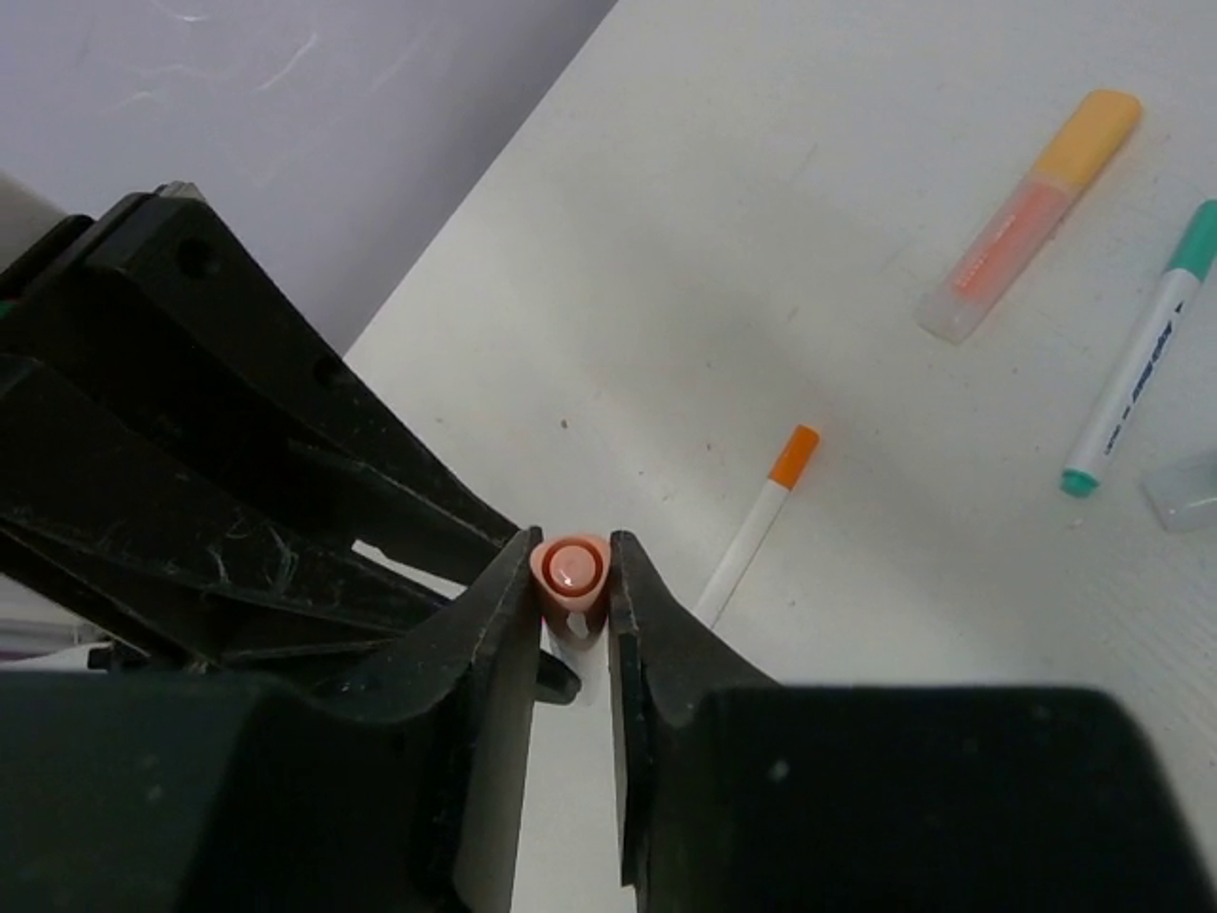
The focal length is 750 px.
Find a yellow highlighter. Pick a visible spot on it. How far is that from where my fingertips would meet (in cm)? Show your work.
Where the fingertips would meet: at (577, 550), depth ≈ 14.9 cm
Yellow highlighter: at (1105, 118), depth ≈ 30.4 cm
Forward = object depth - fingertip depth = 30.4 - 14.9 = 15.5 cm
Right of the fingertips ≈ 21.1 cm
Down from the fingertips ≈ -16.1 cm
Distance = √(forward² + right² + down²) = √(15.5² + 21.1² + (-16.1)²) = 30.7 cm
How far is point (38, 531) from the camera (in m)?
0.120
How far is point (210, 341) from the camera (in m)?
0.142
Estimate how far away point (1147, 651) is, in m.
0.259
